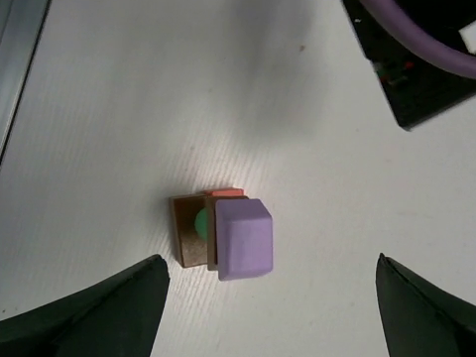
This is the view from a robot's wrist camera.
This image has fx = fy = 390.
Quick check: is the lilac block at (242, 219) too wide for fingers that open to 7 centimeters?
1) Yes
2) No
2
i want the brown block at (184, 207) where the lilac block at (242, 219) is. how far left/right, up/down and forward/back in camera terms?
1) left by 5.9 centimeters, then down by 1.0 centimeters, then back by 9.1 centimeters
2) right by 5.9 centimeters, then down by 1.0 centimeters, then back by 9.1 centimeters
2
